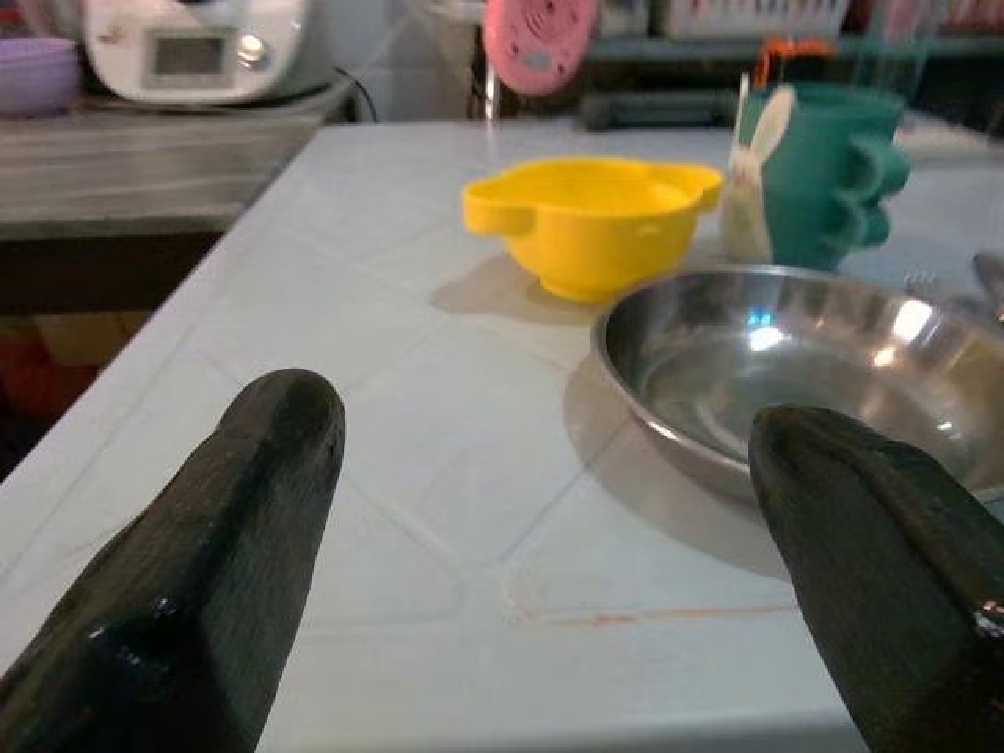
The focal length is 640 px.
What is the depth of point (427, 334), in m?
0.323
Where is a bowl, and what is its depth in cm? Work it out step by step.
Location: (598, 226)
Edge pixels: (469, 229), (694, 229)
Span in pixels = 694 - 469 = 225 px
True span ≈ 10.9 cm
Depth = focal length × true span / span in pixels = 640 × 10.9 / 225 = 31.0 cm
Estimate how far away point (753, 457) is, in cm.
10.2
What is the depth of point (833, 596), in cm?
7.8
